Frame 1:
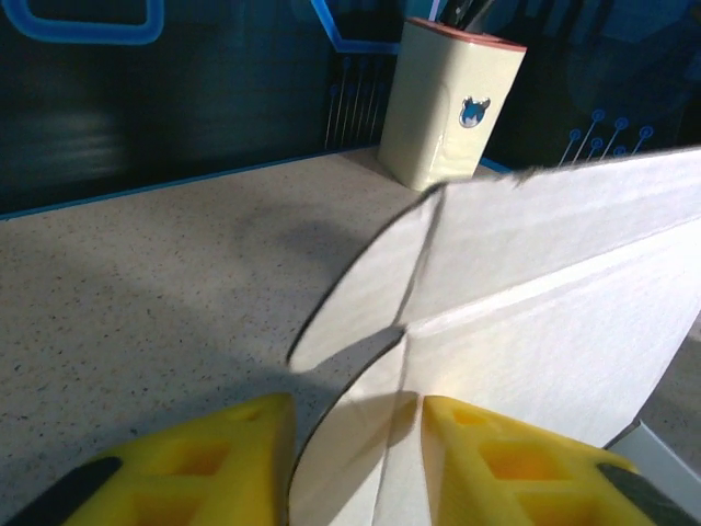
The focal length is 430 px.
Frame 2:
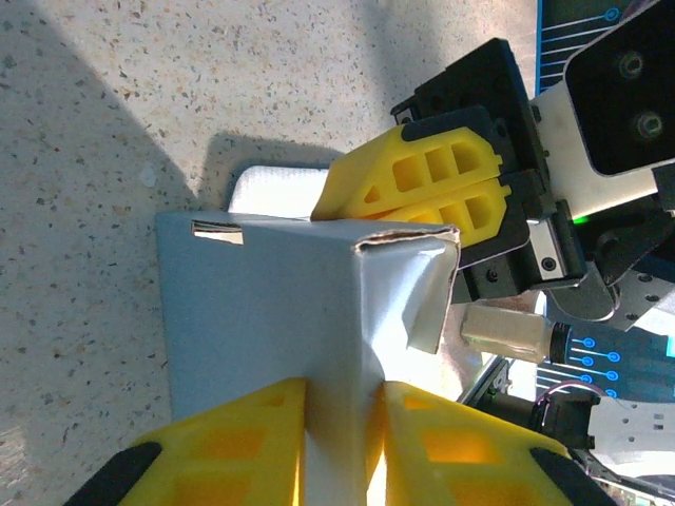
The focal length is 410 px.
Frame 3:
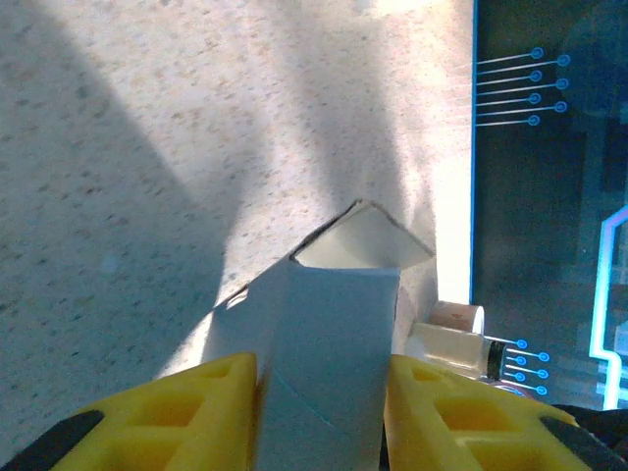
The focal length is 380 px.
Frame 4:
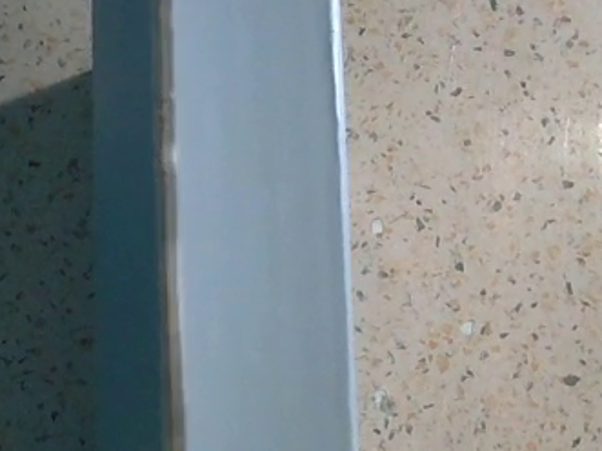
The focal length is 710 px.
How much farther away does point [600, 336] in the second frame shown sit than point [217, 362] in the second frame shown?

About 0.585 meters further away.

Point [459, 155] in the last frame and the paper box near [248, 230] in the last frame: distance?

About 0.168 meters, straight-line.

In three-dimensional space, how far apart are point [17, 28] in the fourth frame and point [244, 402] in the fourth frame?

Approximately 0.187 meters.

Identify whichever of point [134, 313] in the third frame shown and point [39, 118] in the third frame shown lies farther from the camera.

Point [134, 313] in the third frame shown, I'd say.

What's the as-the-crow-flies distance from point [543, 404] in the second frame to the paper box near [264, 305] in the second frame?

Straight line: 0.498 meters.

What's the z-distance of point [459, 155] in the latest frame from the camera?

Its depth is about 0.235 meters.

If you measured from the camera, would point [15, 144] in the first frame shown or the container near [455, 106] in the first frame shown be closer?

That would be point [15, 144] in the first frame shown.

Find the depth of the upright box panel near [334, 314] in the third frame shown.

Maybe 0.081 meters.

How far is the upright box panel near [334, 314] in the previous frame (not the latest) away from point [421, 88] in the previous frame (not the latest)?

Around 0.439 meters.

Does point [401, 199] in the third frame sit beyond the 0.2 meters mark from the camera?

yes

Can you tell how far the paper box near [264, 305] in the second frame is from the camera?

The camera is 0.100 meters from the paper box near [264, 305] in the second frame.

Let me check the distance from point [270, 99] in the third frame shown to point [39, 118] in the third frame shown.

They're about 0.132 meters apart.

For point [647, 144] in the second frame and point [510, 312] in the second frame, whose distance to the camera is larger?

Point [510, 312] in the second frame is further away.

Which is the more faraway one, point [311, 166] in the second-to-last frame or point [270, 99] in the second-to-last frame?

That would be point [311, 166] in the second-to-last frame.

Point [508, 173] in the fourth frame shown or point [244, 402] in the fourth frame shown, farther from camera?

That would be point [508, 173] in the fourth frame shown.

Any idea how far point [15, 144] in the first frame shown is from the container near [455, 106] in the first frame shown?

Around 0.478 meters.

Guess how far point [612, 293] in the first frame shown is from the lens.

The camera is 0.131 meters from point [612, 293] in the first frame shown.

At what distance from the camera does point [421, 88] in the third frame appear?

Maybe 0.456 meters.

